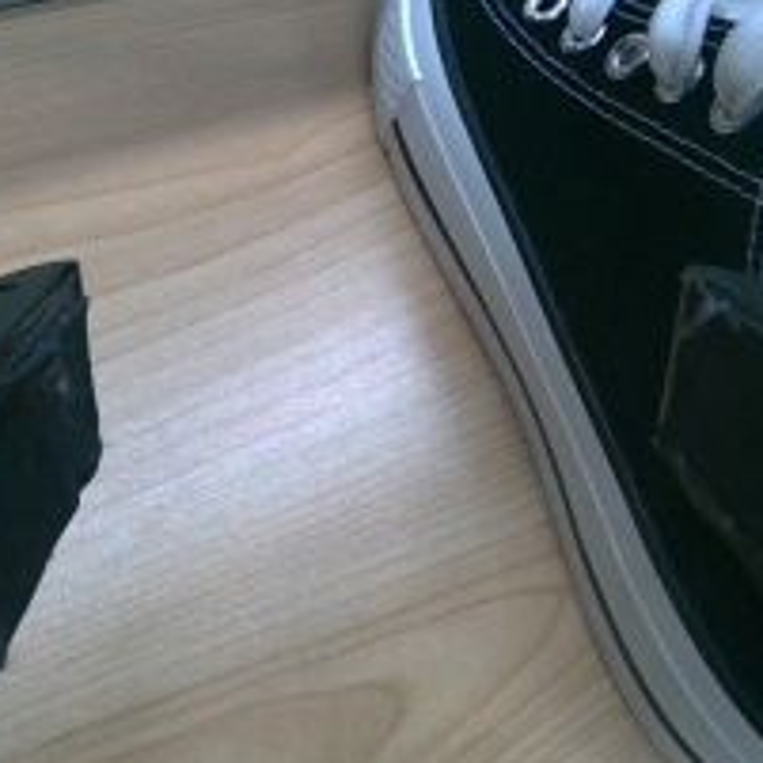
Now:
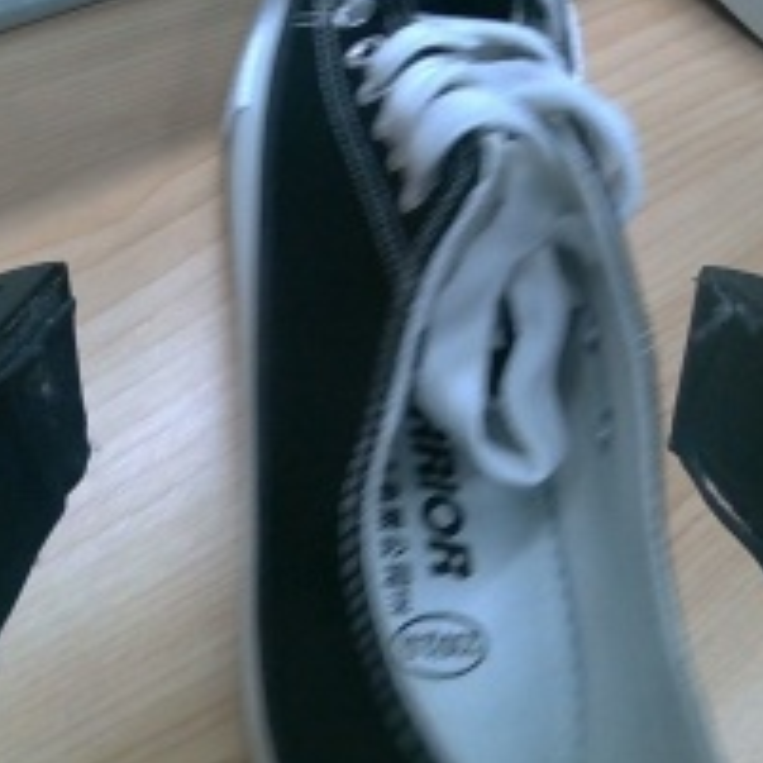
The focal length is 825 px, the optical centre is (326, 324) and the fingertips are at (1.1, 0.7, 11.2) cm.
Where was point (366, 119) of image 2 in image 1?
[590, 63]
